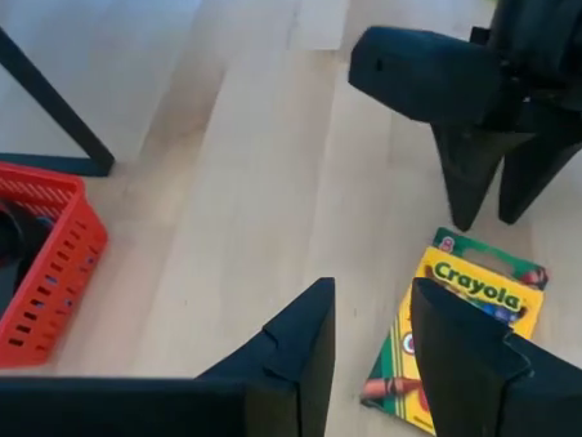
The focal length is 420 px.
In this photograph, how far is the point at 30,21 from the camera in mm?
428

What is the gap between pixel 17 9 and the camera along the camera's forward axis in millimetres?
440

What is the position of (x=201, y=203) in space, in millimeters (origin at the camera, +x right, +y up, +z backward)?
(-62, 11, -300)

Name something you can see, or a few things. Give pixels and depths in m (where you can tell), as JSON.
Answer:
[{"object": "glossy printed cardboard crayon box", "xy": [474, 275], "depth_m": 0.234}, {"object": "red plastic-mesh basket", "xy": [39, 290]}]

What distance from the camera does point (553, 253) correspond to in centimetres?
24.2

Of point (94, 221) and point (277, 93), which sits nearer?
point (94, 221)

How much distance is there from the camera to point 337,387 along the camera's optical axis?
22.9 centimetres

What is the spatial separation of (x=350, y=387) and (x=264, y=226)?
0.116 metres

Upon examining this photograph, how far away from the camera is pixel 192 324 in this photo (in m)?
0.260

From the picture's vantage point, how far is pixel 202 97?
0.348 m

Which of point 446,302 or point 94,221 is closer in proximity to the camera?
point 446,302

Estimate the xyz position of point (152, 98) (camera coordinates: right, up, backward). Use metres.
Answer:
(-0.112, 0.098, -0.355)

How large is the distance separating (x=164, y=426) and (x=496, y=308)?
0.746 feet

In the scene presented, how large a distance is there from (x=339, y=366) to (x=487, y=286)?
9.7 centimetres

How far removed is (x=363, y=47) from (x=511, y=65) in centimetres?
6.8

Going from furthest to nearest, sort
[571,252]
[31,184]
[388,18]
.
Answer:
[388,18], [31,184], [571,252]

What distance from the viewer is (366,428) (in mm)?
217

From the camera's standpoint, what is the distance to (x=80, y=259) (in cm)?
26.9
